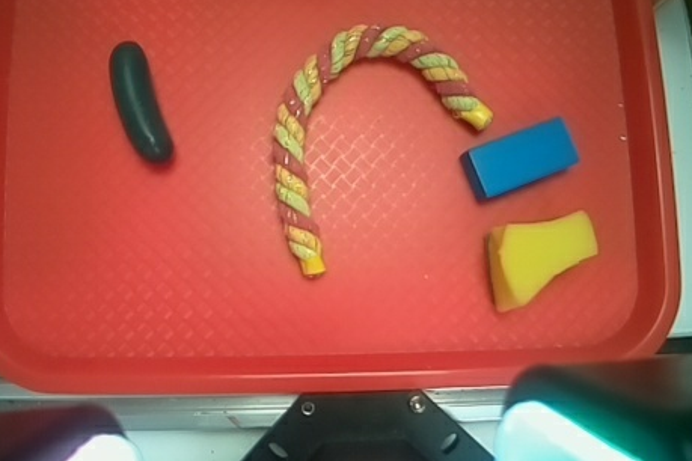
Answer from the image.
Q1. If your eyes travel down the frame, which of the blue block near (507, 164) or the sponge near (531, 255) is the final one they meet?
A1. the sponge

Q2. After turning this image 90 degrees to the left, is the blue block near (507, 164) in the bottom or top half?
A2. top

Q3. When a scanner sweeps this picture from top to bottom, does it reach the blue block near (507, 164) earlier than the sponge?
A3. yes

